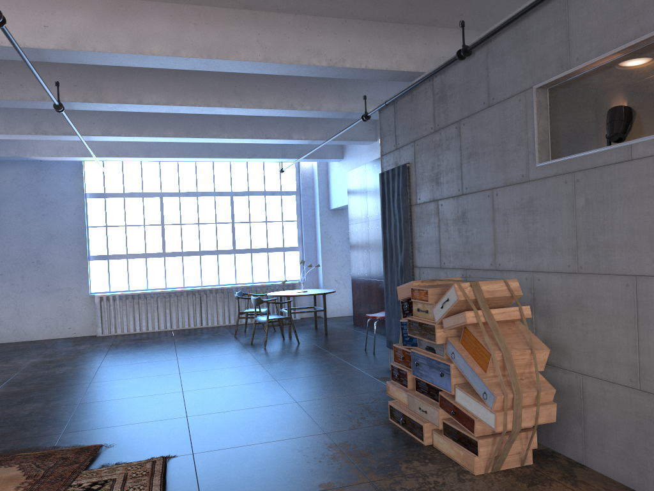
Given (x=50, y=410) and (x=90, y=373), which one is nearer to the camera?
(x=50, y=410)

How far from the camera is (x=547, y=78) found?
13.4 feet

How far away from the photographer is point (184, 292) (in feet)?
40.2

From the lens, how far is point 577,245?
3879mm

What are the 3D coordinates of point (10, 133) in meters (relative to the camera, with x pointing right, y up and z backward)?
(-4.98, 1.81, -8.27)

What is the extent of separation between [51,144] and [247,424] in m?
7.57

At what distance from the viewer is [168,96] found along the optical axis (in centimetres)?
708

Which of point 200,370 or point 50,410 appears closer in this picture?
point 50,410

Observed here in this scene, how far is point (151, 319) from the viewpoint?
12.1 m

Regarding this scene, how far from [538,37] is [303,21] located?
2.57 metres

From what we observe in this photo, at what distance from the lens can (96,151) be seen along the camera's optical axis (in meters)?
10.4

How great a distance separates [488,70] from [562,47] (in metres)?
0.93

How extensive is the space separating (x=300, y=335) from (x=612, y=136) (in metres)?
7.72

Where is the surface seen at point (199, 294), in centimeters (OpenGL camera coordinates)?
(-337, -81, -1258)

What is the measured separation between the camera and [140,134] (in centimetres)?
884

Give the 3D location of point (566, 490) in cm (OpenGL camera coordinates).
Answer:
(135, -145, -355)

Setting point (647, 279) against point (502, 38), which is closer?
point (647, 279)

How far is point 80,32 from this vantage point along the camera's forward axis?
201 inches

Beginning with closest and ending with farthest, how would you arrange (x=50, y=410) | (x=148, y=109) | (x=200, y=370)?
(x=50, y=410) → (x=148, y=109) → (x=200, y=370)

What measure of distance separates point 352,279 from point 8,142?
22.2ft

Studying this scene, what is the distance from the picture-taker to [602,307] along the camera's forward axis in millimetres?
3689

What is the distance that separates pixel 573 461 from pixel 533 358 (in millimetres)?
869

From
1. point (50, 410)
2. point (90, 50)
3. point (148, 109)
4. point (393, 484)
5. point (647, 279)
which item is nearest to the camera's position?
point (647, 279)
